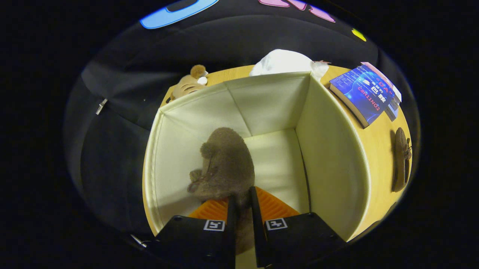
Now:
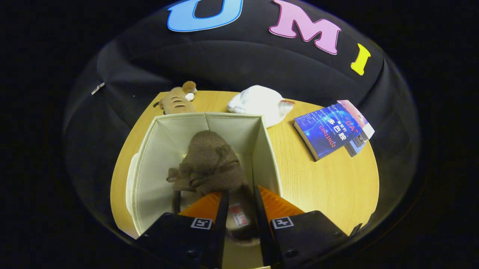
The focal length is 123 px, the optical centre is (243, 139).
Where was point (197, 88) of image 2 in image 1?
[208, 71]
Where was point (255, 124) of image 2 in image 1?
[301, 84]
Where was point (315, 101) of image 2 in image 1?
[340, 64]
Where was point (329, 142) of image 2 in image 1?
[373, 104]
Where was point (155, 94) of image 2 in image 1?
[166, 91]
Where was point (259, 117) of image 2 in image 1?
[306, 74]
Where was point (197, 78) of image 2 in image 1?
[204, 63]
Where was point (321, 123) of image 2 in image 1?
[358, 84]
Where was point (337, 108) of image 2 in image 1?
[365, 69]
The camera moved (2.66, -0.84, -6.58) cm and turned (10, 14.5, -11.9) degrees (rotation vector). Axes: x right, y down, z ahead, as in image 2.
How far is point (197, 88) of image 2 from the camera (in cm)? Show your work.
Match in image 1: (208, 71)
Lens distortion: too large to triangulate
Depth by eye ≈ 52.5 cm
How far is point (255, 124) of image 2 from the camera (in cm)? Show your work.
Match in image 1: (301, 84)
Lens distortion: too large to triangulate
Depth by eye ≈ 20.7 cm
